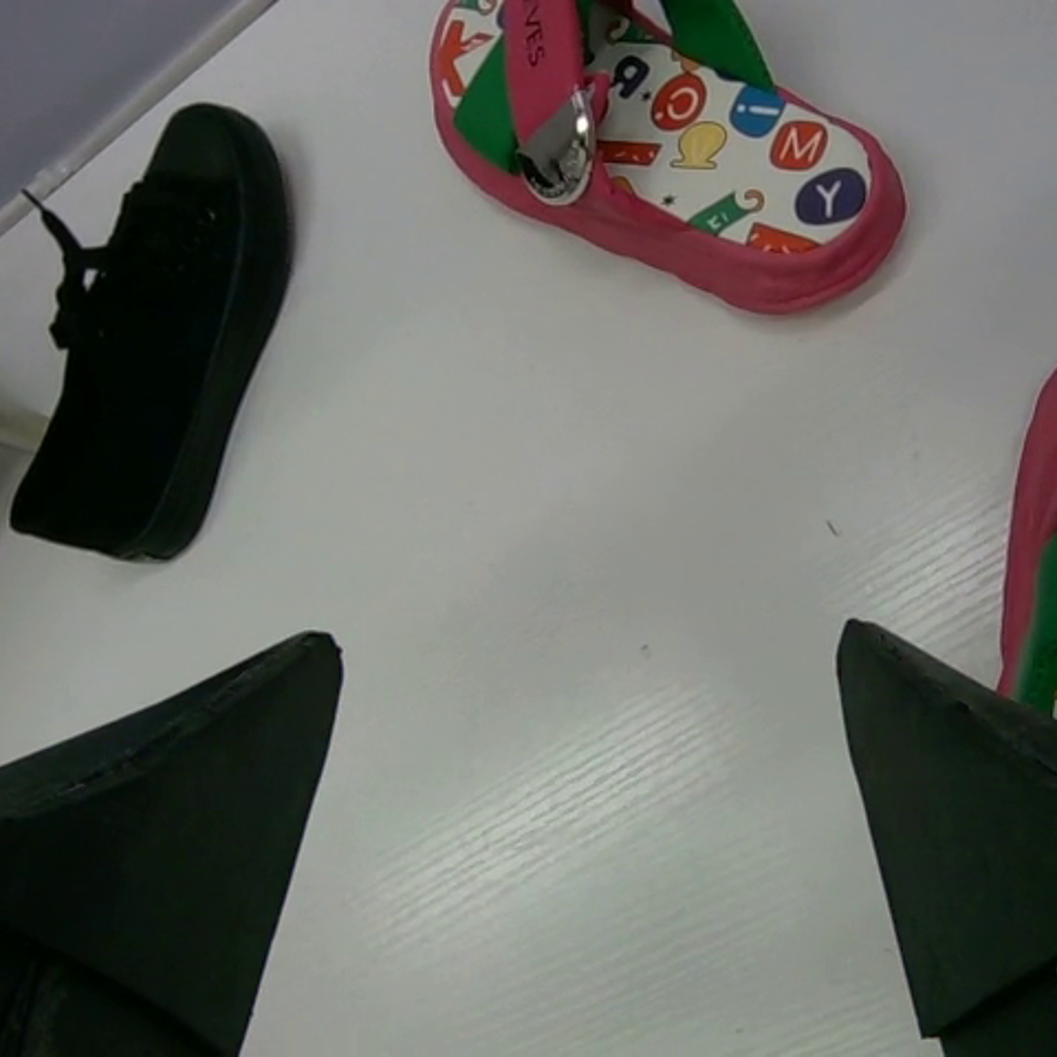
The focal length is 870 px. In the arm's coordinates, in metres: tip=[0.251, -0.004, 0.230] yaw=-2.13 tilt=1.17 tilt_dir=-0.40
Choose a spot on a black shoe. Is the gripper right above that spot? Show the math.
Black shoe: at (168, 309)
Where the gripper would land: (797, 716)
Gap right in the picture ≈ -0.290 m
Gap up in the picture ≈ 0.205 m
Picture right, in the arm's axes = (cos(yaw), sin(yaw)) = (cos(-2.13), sin(-2.13)) = (-0.531, -0.848)
Picture up, in the arm's axes = (-sin(yaw), cos(yaw)) = (0.848, -0.531)
Move = gap right × picture right + gap up × picture up = -0.290 × (-0.531, -0.848) + 0.205 × (0.848, -0.531) = (0.328, 0.137) m
Target = tip + move = (0.251, -0.004) + (0.328, 0.137) = (0.579, 0.133) m
Distance to move = √(0.328² + 0.137²) = 0.355 m
Lined up (within 0.02 m)? 0.355 ≥ 0.02, so no
